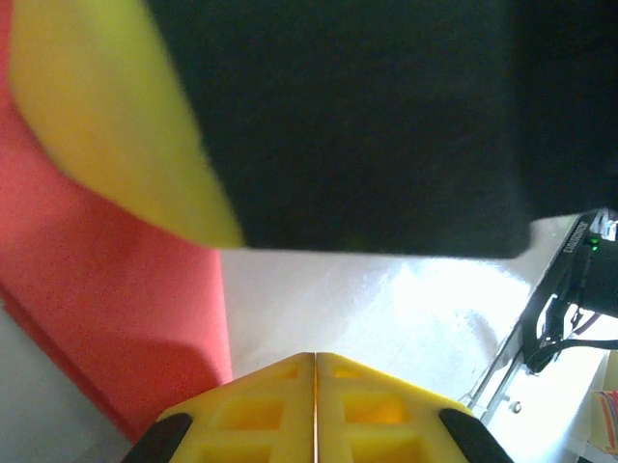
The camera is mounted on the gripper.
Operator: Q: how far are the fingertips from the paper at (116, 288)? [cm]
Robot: 5.0 centimetres
